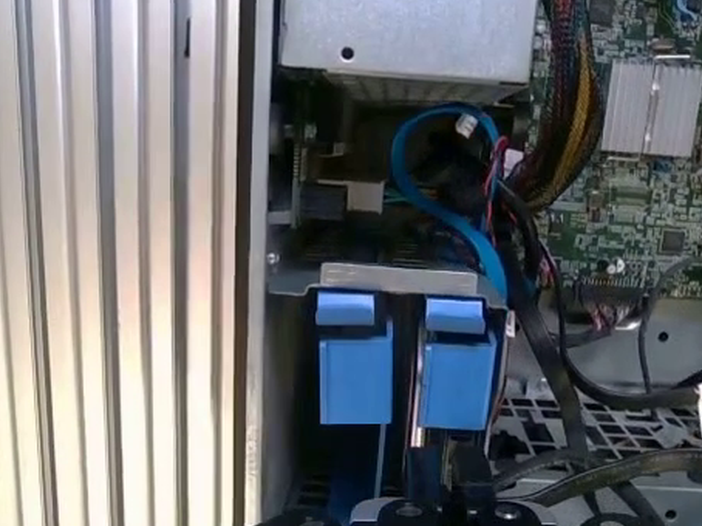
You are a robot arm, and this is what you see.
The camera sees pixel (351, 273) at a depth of 0.172 meters.
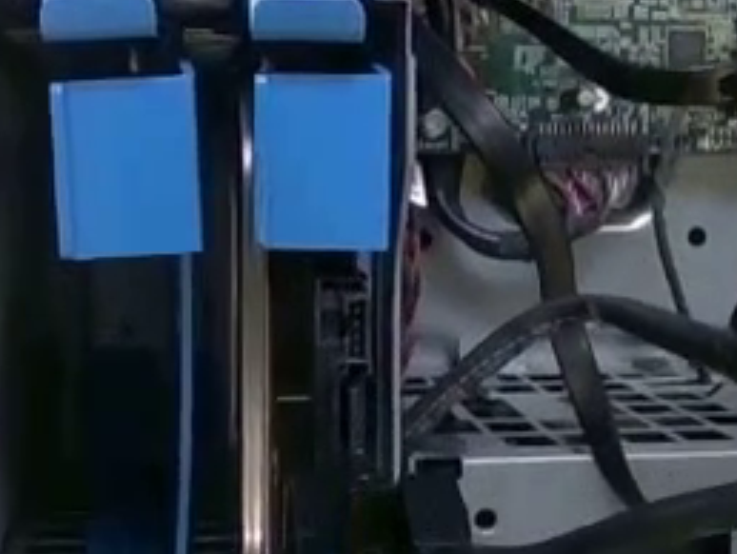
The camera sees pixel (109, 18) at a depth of 0.156 meters.
